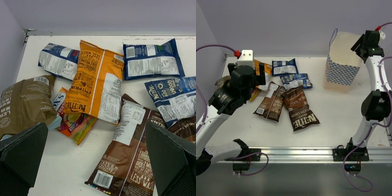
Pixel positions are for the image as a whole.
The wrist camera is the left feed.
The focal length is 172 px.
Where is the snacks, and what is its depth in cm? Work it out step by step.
Pixel: (96, 84)
Edge pixels: (75, 76), (120, 86)
Size in pixels = sqrt((120 - 75)^2 + (86 - 76)^2) = 46 px
Real size: about 13.3 cm
Distance from the camera = focal length * real size / size in pixels = 172 * 13.3 / 46 = 49.7 cm
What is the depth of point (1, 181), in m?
0.086
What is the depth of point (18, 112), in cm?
39.4
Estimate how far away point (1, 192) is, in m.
0.086
